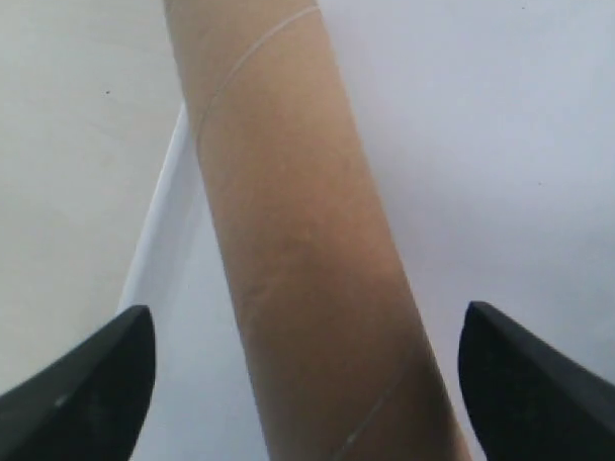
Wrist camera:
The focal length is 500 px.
Along the camera's viewing axis, the point at (595, 74) is 147 millimetres out.
From where the picture was taken, the point at (418, 213) is about 167 millimetres away.
As for the point at (87, 0) and the point at (144, 451), the farther away is the point at (87, 0).
Looking through the camera, the point at (81, 311) is about 230 millimetres away.
Along the camera's viewing axis, the point at (202, 211) is 204 millimetres out.
The picture puts the point at (394, 5) at a depth of 180 millimetres.
